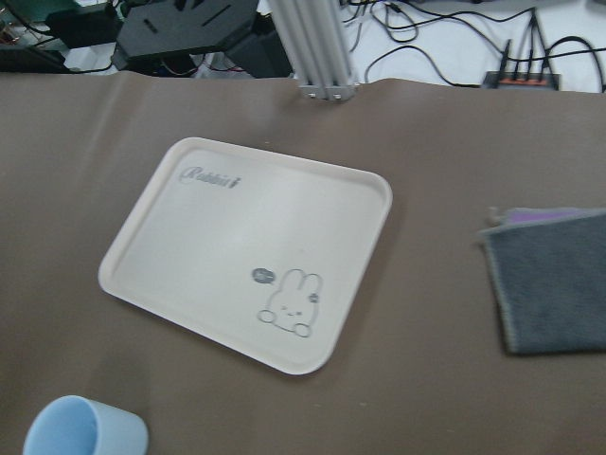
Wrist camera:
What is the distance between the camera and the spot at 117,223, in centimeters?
Close to 56.4 cm.
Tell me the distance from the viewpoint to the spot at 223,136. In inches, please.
It's roughly 22.5 in from the lens.
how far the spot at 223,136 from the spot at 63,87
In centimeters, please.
The distance is about 36.0 cm.
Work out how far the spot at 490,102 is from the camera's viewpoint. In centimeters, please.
47.3 cm or so.
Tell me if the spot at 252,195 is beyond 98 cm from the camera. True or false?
false
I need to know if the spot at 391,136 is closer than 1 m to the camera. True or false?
true
